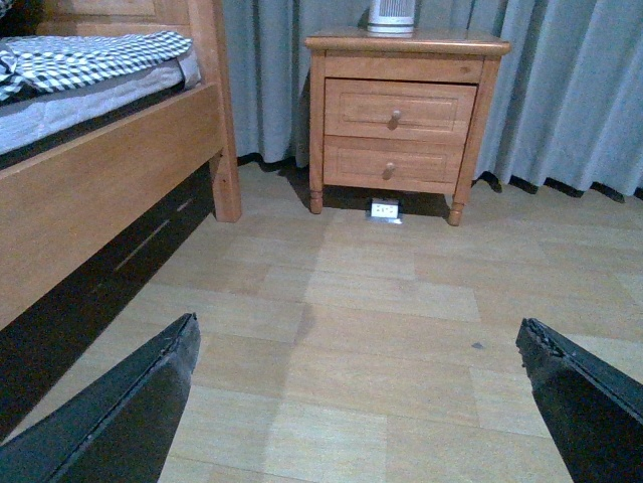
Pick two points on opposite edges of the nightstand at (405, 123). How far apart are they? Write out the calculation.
Real span ~ 44.0 cm
Edges: (310, 115), (483, 130)
Span in pixels = sqrt((483 - 310)**2 + (130 - 115)**2) = 174 px
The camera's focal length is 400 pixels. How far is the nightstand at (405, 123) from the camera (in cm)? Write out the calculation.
Distance = focal length * real span / span in pixels = 400 * 44.0 / 174 = 101.1 cm
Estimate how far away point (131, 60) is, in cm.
69.1
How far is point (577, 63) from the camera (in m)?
1.11
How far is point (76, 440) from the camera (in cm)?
6.1
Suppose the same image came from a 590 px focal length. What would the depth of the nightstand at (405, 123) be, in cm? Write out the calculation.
Distance = focal length * real span / span in pixels = 590 * 44.0 / 174 = 149.2 cm
